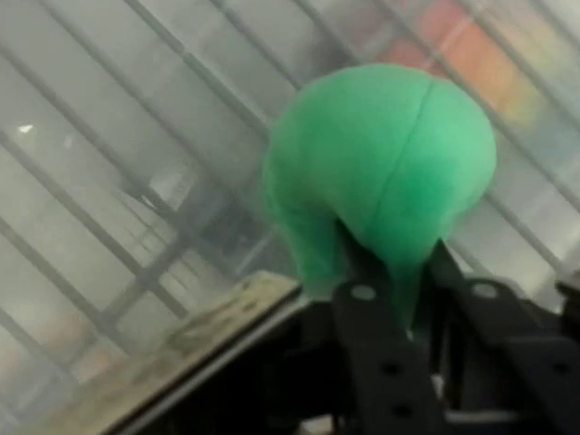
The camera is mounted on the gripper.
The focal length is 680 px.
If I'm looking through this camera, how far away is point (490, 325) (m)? About 0.117 m.
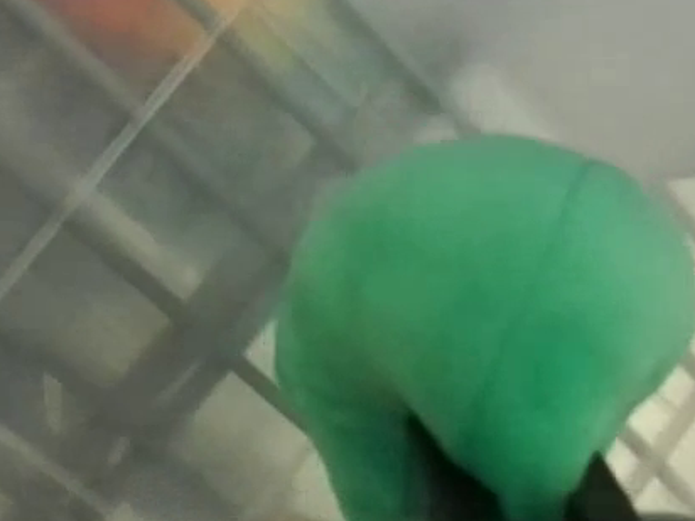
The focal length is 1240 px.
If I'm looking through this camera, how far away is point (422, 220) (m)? About 0.149 m.
